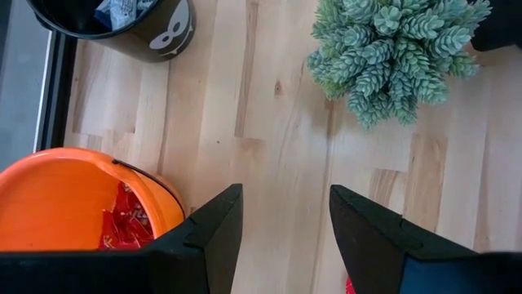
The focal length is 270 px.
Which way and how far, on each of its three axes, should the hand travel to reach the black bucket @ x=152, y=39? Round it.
left 12 centimetres, up 7 centimetres and forward 20 centimetres

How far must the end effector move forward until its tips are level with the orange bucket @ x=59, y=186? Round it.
13 centimetres

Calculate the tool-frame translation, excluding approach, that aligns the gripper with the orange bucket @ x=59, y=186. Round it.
left 21 centimetres and down 7 centimetres

